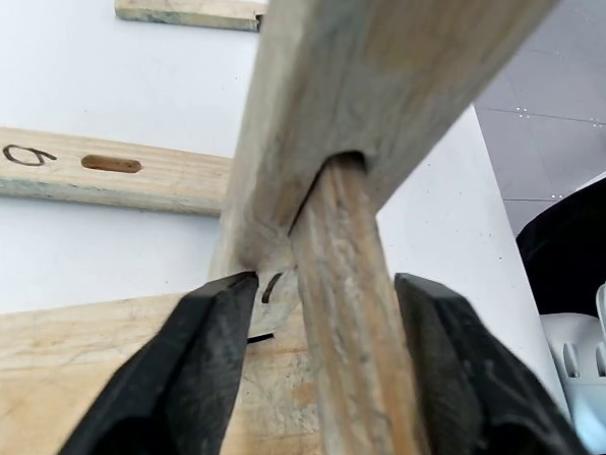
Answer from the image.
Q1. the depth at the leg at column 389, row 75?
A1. 5.9 centimeters

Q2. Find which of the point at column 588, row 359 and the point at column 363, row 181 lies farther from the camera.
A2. the point at column 588, row 359

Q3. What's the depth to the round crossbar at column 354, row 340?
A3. 5.7 centimeters

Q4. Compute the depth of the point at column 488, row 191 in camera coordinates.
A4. 27.0 centimeters

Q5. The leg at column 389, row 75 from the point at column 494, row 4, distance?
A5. 2.0 centimeters

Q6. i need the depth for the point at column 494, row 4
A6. 5.4 centimeters

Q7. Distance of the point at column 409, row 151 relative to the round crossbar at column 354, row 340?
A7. 4.3 centimeters

